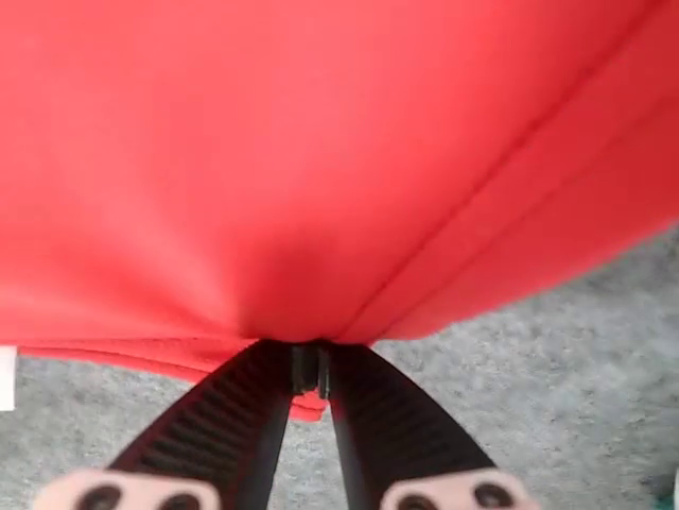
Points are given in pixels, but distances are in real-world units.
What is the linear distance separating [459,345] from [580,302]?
0.103 feet

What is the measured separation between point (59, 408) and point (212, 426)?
0.090 metres

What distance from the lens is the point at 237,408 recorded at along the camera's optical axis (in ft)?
0.315

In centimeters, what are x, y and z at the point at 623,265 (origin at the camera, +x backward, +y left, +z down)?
(-10.7, -6.1, 0.2)

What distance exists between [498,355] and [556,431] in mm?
43

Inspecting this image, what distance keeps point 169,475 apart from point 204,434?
0.42 inches

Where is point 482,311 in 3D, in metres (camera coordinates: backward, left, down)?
(-0.115, -0.032, 0.014)

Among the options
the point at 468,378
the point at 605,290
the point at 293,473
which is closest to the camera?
the point at 605,290

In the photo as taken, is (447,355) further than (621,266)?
Yes

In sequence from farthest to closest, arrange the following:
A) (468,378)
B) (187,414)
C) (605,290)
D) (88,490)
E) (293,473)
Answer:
(293,473) > (468,378) > (605,290) > (187,414) > (88,490)

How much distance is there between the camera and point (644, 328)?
0.120 metres

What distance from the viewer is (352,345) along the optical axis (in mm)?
120

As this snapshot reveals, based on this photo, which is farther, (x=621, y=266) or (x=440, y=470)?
(x=621, y=266)

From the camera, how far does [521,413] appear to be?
14.4 cm

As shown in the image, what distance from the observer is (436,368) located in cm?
13.2

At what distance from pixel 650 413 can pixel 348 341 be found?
3.73 inches

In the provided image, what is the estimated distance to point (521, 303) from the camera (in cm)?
11.6

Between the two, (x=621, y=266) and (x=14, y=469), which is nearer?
(x=621, y=266)

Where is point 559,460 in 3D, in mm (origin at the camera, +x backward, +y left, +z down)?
(-159, -70, 68)

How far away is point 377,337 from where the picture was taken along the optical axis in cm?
12.1

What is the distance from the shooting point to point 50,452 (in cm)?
16.8

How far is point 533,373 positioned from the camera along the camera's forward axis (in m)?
0.132
